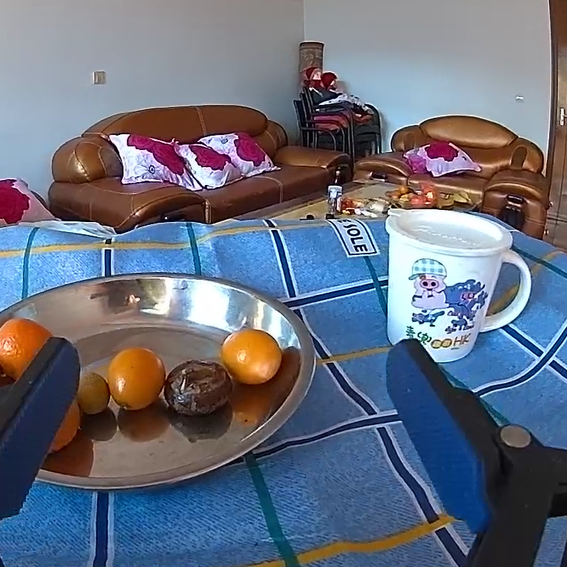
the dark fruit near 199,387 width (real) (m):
0.042
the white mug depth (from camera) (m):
0.264
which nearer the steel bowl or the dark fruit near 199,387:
dark fruit
